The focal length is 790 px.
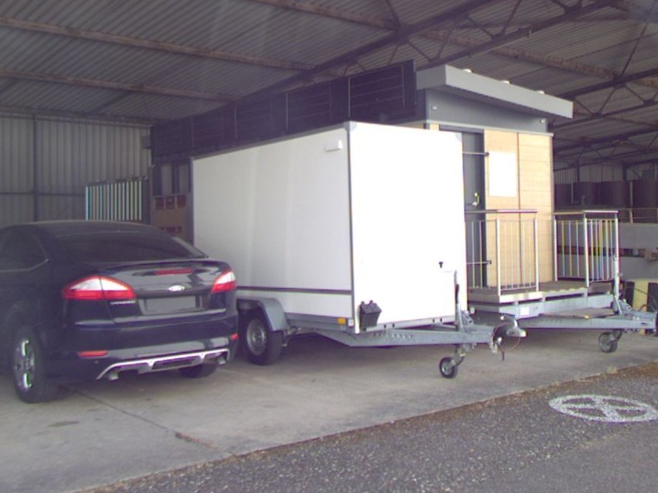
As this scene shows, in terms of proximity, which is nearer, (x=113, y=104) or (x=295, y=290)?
(x=295, y=290)

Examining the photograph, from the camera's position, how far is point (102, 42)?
46.9 feet

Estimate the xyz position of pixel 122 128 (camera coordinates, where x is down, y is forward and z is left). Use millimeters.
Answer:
(-2887, 19990, 5279)

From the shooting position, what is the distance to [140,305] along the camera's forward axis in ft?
20.6

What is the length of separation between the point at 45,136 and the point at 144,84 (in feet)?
10.7

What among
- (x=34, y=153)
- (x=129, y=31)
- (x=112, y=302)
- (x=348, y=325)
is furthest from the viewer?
(x=34, y=153)

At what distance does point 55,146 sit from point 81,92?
2.04 meters

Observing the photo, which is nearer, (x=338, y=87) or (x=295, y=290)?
(x=295, y=290)

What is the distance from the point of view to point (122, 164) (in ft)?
65.6

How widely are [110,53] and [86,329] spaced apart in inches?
393

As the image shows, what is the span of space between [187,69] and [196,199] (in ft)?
24.1

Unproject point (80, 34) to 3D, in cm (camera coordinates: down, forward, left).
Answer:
(-349, 1331, 426)

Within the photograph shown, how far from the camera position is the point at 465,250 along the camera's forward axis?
829cm

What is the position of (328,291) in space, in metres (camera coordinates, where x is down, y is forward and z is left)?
(0.42, 7.75, 0.01)

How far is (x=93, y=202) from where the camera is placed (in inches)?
726

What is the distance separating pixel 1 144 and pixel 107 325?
1363 cm

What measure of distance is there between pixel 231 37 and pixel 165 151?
2.40 metres

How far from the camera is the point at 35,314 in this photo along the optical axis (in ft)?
21.0

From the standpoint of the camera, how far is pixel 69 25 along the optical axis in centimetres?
1323

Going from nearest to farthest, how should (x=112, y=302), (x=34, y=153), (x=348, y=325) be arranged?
(x=112, y=302) → (x=348, y=325) → (x=34, y=153)

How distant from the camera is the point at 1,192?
1805 centimetres

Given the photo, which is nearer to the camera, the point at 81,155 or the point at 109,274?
the point at 109,274

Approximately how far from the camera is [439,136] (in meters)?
8.15
